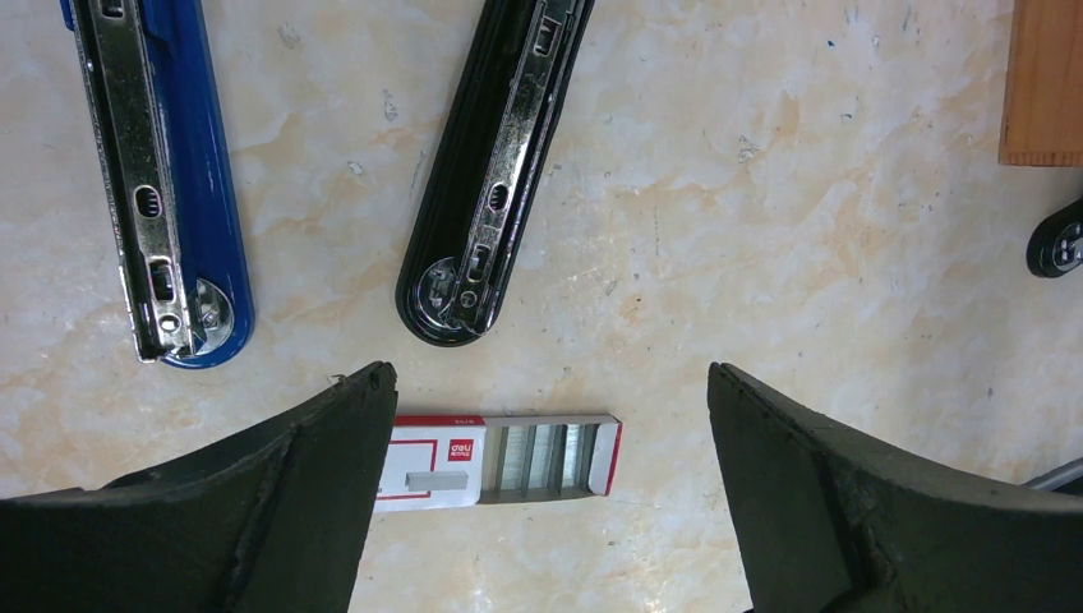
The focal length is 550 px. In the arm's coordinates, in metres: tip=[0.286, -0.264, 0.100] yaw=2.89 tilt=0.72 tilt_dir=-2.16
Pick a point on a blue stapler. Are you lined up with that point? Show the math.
Blue stapler: at (141, 37)
Spot straight below the gripper: (501, 322)
Gap right in the image ≈ -0.103 m
Gap up in the image ≈ 0.091 m
Image right, in the arm's axes = (cos(yaw), sin(yaw)) = (cos(2.89), sin(2.89)) = (-0.969, 0.249)
Image up, in the arm's axes = (-sin(yaw), cos(yaw)) = (-0.249, -0.969)
Move = gap right · image right + gap up · image up = -0.103 · (-0.969, 0.249) + 0.091 · (-0.249, -0.969) = (0.077, -0.114) m
Goal = tip + move = (0.286, -0.264) + (0.077, -0.114) = (0.363, -0.378) m
Distance to move = √(0.077² + (-0.114)²) = 0.138 m
Lined up (within 0.02 m)? 0.138 ≥ 0.02, so no
